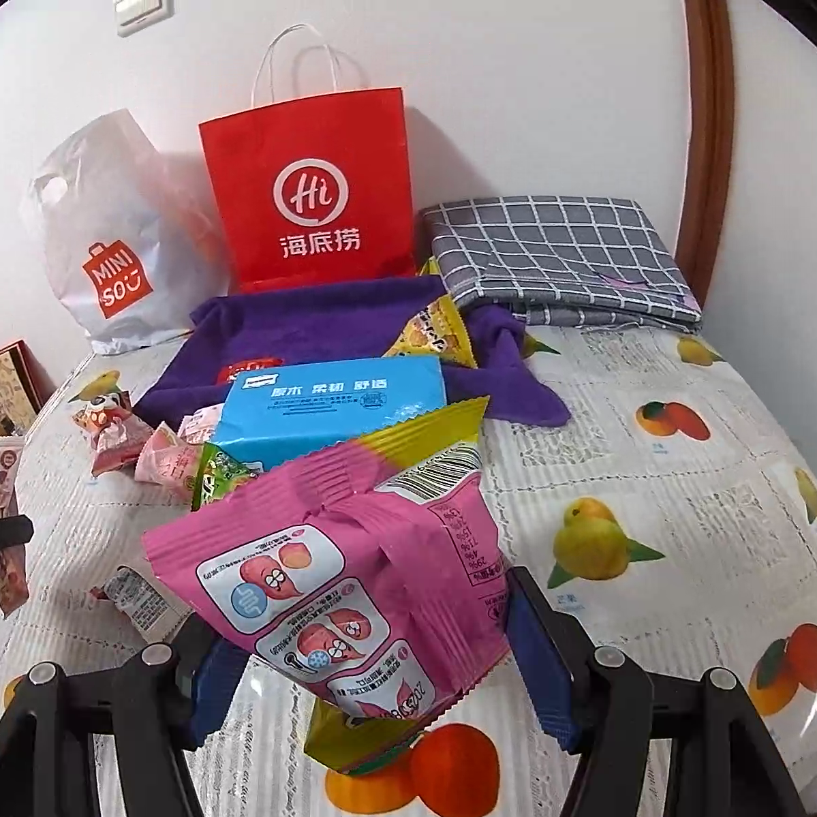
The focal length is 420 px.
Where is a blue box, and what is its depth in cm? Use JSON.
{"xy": [281, 413], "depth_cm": 26.3}
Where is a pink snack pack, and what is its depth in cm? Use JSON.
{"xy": [358, 567], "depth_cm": 8.8}
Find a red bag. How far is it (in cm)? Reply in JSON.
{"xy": [312, 189], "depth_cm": 39.2}
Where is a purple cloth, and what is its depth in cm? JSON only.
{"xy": [338, 321], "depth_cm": 46.6}
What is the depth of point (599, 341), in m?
0.410
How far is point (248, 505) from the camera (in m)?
0.096
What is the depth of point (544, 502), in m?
0.268
